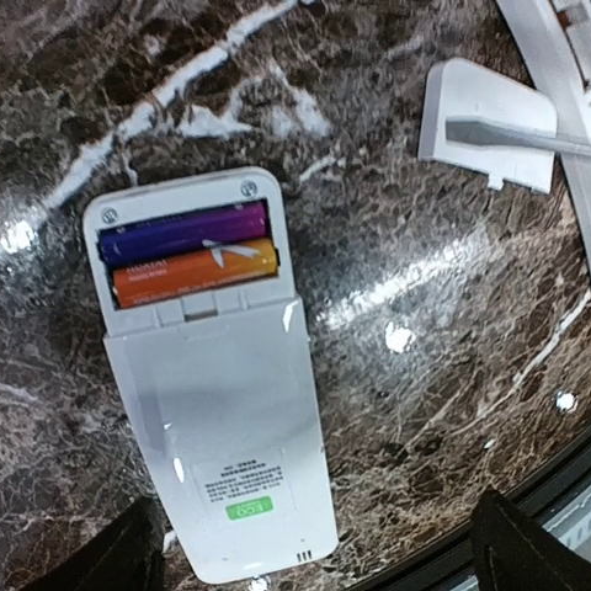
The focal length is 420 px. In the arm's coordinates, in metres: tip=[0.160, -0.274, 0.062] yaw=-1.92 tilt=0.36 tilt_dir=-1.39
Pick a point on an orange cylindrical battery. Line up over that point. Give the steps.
Orange cylindrical battery: pixel (160, 280)
Spot straight below the gripper: (286, 453)
Offset right in the image ≈ -0.030 m
Offset up in the image ≈ 0.055 m
Image right, in the arm's axes = (cos(yaw), sin(yaw)) = (cos(-1.92), sin(-1.92)) = (-0.342, -0.940)
Image up, in the arm's axes = (-sin(yaw), cos(yaw)) = (0.940, -0.342)
Move = offset right * image right + offset up * image up = -0.030 * (-0.342, -0.940) + 0.055 * (0.940, -0.342) = (0.062, 0.009) m
New position = tip + move = (0.160, -0.274) + (0.062, 0.009) = (0.222, -0.265) m
Distance to move = sqrt(0.062^2 + 0.009^2) = 0.063 m
Lined up before the move (within 0.02 m)? 0.063 >= 0.02, so no
